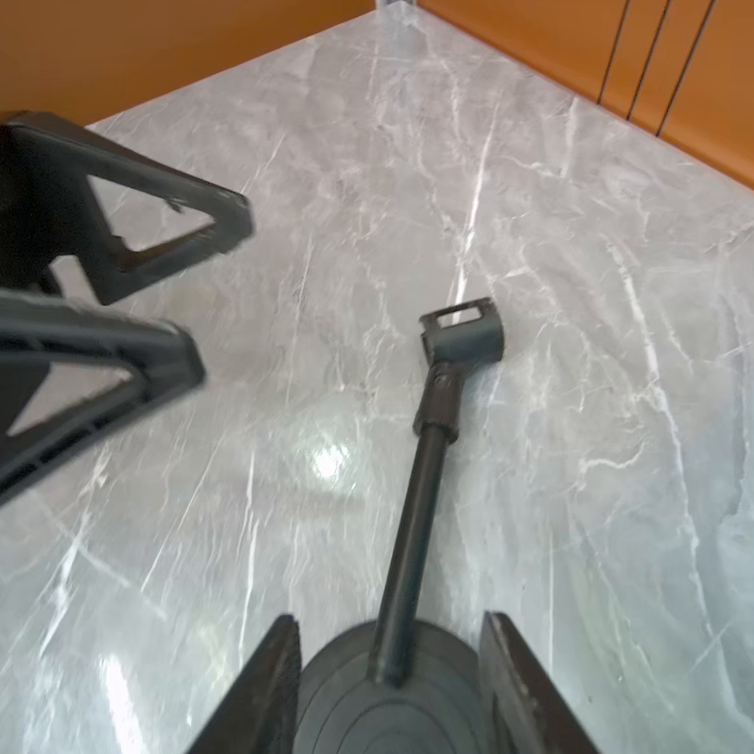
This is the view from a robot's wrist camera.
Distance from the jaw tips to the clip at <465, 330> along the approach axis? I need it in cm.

About 19.3 cm, forward only.

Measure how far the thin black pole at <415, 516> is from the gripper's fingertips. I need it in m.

About 0.126 m straight-line.

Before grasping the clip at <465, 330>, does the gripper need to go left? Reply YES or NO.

NO

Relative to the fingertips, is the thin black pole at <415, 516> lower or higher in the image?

The thin black pole at <415, 516> is higher in the image.

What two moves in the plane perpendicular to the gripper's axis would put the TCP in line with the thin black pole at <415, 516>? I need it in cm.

It's 1.0 cm right and 6.6 cm down.

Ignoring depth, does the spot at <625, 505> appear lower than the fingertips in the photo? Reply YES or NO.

NO.

